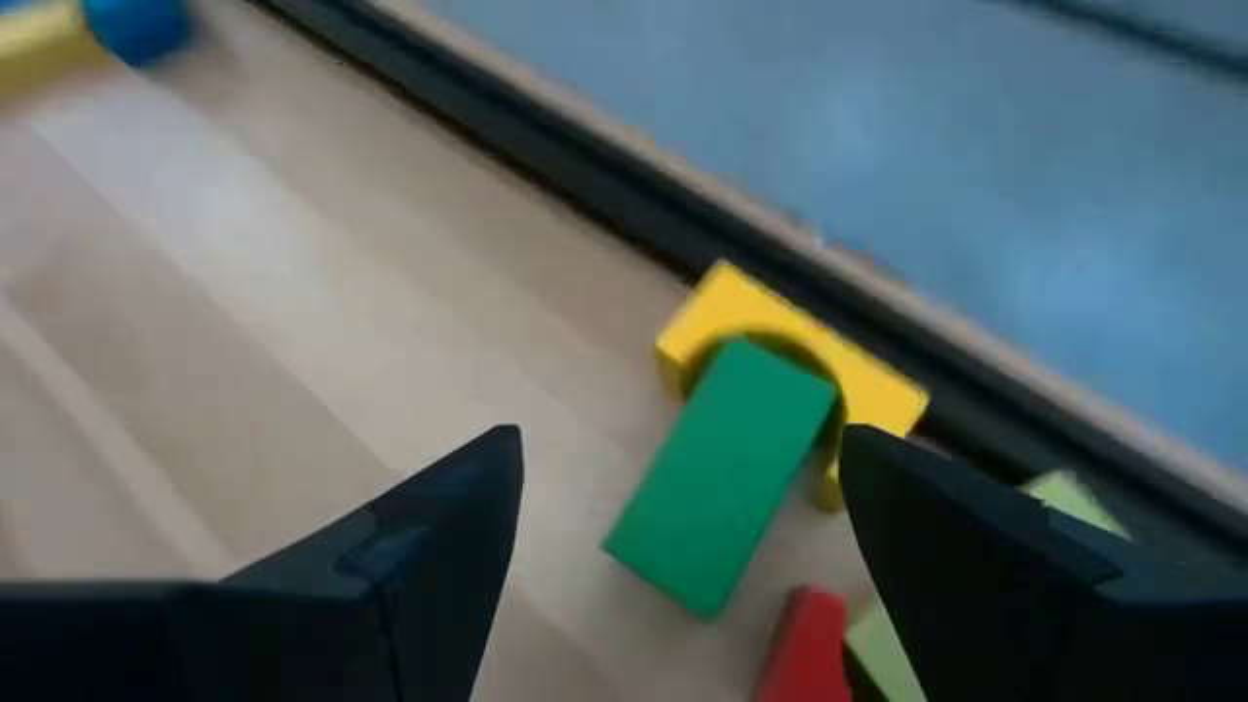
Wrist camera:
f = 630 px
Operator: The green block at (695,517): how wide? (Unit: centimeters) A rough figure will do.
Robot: 3 centimeters.
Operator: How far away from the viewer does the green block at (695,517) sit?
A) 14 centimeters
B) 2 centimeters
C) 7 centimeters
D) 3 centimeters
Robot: A
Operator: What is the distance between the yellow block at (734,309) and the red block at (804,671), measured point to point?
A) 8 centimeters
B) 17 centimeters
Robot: A
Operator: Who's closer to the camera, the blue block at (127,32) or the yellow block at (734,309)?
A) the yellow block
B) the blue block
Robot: A
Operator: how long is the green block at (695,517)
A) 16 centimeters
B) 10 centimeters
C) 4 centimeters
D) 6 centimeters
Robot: D
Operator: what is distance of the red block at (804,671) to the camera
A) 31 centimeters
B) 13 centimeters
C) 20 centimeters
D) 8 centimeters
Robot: B
